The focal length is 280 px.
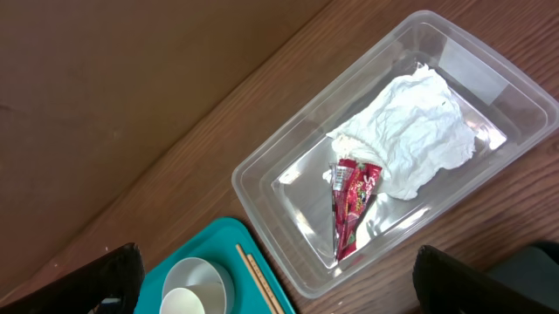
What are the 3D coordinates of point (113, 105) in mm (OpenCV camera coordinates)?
(-245, -75, 423)

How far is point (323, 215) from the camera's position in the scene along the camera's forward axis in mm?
428

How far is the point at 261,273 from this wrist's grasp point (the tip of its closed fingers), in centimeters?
37.5

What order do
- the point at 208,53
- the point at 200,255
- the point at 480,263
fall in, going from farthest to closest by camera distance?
the point at 200,255 > the point at 208,53 > the point at 480,263

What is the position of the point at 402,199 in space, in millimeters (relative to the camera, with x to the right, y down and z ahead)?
(171, 60, 386)

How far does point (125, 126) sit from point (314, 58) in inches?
13.20

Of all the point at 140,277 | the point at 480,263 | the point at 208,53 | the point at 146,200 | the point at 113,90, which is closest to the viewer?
the point at 140,277

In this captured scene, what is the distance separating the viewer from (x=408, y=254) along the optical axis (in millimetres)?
373

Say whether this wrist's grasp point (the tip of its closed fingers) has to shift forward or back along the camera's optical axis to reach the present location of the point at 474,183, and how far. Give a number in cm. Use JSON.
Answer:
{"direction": "forward", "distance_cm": 20.4}

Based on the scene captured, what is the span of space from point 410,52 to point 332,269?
1.076 ft

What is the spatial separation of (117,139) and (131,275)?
454mm

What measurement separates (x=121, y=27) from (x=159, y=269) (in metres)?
0.408

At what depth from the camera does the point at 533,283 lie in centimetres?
31.4

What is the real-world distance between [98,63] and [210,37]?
15.4cm

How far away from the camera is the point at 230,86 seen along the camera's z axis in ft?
1.722

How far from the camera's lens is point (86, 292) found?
6.8cm

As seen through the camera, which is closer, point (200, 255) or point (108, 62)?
point (108, 62)

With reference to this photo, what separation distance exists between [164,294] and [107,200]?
0.259 meters

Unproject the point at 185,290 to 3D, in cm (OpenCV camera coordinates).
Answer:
(-12.5, 18.5, 38.6)

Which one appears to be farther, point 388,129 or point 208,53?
point 208,53

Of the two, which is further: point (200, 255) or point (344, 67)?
point (200, 255)

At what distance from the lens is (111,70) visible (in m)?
0.377

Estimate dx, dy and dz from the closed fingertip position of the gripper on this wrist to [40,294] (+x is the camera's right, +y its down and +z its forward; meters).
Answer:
(-0.051, -0.005, -0.034)

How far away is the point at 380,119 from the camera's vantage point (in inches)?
15.66

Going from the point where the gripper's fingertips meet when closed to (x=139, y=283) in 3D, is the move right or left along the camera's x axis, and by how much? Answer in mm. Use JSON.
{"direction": "left", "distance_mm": 46}

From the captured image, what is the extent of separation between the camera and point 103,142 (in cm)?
46.6

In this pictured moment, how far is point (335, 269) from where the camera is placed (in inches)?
15.96
